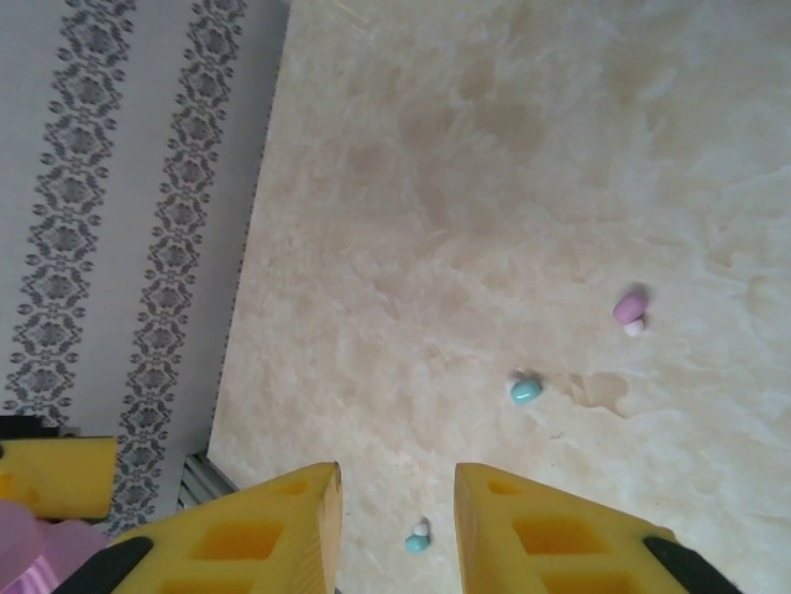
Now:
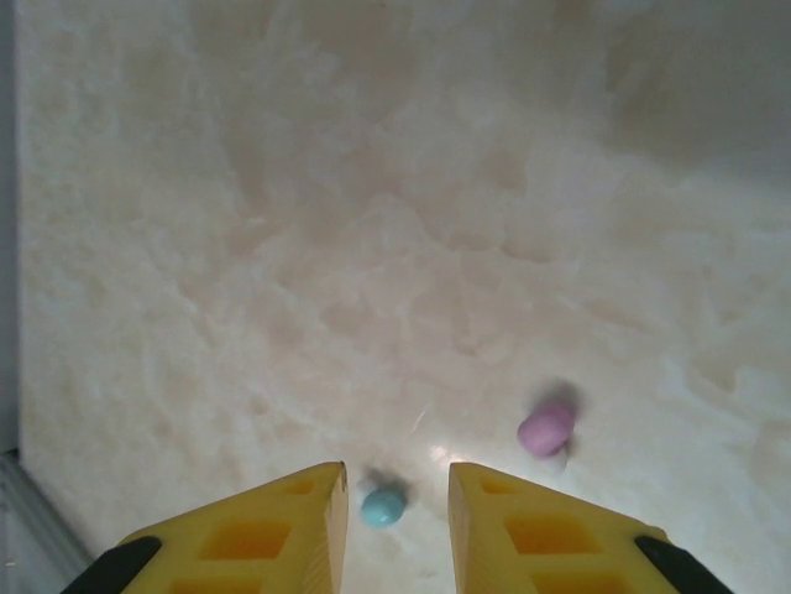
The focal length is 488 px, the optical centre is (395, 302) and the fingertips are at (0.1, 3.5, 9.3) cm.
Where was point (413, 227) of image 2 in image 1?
[543, 217]
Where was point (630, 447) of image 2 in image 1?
[680, 312]
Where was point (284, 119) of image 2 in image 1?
[460, 171]
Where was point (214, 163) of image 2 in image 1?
[409, 204]
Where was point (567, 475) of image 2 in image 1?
[644, 339]
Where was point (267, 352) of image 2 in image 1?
[441, 313]
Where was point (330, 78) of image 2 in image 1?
[491, 146]
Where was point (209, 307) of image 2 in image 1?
[398, 294]
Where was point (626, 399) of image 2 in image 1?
[674, 285]
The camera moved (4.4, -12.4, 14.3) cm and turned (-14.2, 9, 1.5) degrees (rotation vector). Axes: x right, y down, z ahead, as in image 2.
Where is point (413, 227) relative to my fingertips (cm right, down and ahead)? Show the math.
Same point in image 1: (543, 217)
Lens distortion: small
Without the rotation = (543, 217) rotated by (14.2, -9, -1.5) degrees = (466, 86)
Disparity in y = 86 - 227 = -141 px
Pixels from centre = 86 - 302 = -216 px
Depth = (focal length * move down - pixels from centre * move ahead) / disparity = (488 * (-12.4) - (-216) * 14.3) / (-141) = (-6051.2 - (-3088.8)) / (-141) = -2962.4 / (-141) = 21.0 cm
Right of the camera = (x - centre x) * depth / focal length = (413 - 395) * 21.0 / 488 = 0.8 cm
Down from the camera = (y - centre y) * depth / focal length = (227 - 302) * 21.0 / 488 = -3.2 cm
Offset = (right, down, depth) - fingertips = (0.8, -3.2, 21.0) - (0.1, 3.5, 9.3) = (0.7, -6.7, 11.7) cm
Between the fingers? no
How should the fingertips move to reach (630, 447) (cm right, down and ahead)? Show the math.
Same point in image 1: (680, 312)
Lens distortion: small
Without the rotation = (680, 312) rotated by (14.2, -9, -1.5) degrees = (589, 186)
Disparity in y = 186 - 447 = -261 px
Pixels from centre = 186 - 302 = -116 px
Depth = (focal length * move down - pixels from centre * move ahead) / disparity = (488 * (-12.4) - (-116) * 14.3) / (-261) = (-6051.2 - (-1658.8)) / (-261) = -4392.4 / (-261) = 16.8 cm
Right of the camera = (x - centre x) * depth / focal length = (630 - 395) * 16.8 / 488 = 8.1 cm
Down from the camera = (y - centre y) * depth / focal length = (447 - 302) * 16.8 / 488 = 5.0 cm
Offset = (right, down, depth) - fingertips = (8.1, 5.0, 16.8) - (0.1, 3.5, 9.3) = (8.0, 1.5, 7.5) cm
Between the fingers? no
